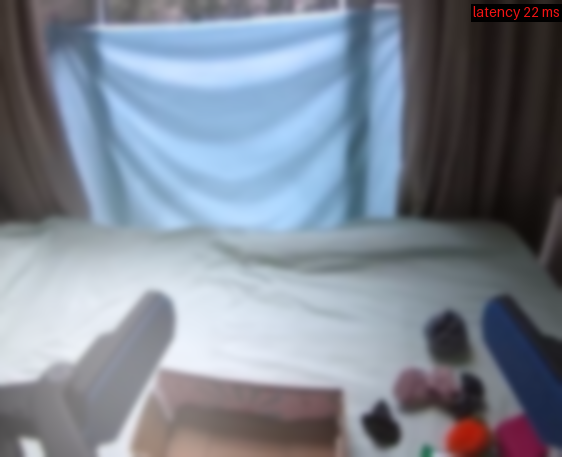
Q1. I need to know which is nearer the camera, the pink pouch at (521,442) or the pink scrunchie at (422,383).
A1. pink pouch

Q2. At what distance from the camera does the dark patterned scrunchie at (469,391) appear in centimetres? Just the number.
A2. 55

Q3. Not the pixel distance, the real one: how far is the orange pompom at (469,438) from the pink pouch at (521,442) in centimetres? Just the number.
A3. 10

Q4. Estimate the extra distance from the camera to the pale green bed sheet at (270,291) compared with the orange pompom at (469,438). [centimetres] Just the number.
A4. 42

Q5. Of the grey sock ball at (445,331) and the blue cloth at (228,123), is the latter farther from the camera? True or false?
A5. True.

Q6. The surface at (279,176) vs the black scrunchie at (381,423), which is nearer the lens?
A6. black scrunchie at (381,423)

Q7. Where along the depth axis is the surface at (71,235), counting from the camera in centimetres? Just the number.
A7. 115

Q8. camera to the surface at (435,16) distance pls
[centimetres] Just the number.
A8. 75

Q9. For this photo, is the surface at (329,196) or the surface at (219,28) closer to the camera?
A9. surface at (219,28)

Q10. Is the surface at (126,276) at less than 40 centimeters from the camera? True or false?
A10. False.

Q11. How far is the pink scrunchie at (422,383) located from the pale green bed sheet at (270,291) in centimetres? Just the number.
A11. 43

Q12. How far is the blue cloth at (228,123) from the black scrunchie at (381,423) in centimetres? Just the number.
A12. 95

